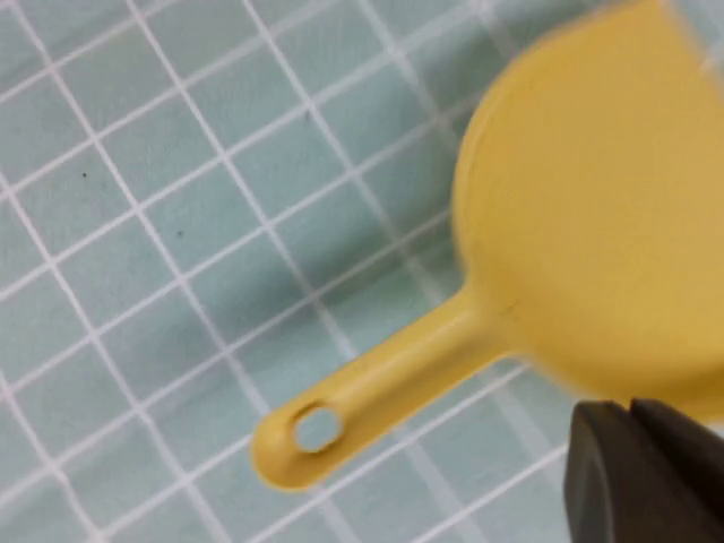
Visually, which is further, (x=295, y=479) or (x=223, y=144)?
(x=223, y=144)

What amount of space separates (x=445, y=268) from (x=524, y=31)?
12.2 cm

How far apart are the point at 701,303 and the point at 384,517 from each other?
0.17 m

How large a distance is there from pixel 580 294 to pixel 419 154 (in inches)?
4.12

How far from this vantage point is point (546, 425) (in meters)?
0.33

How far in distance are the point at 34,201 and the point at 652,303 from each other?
0.31 metres

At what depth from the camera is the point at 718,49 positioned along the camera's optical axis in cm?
32.4

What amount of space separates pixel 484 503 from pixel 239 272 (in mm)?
165

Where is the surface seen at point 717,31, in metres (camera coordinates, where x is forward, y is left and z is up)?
(0.324, -0.169, 0.118)

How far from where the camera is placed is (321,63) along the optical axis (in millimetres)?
349

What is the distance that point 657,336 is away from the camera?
29.7 cm

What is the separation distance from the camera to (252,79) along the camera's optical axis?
1.153 feet

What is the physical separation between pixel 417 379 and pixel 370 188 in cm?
11.6

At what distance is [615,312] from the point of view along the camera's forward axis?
29.8 cm

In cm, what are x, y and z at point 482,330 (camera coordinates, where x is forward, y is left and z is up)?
(26.5, -4.8, -1.9)

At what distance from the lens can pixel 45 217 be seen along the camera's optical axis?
35.7 cm

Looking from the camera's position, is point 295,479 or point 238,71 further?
point 238,71

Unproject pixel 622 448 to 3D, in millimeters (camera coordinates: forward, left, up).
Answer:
(93, -36, -23)

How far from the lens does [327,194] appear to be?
1.128ft

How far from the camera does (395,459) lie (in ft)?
1.09
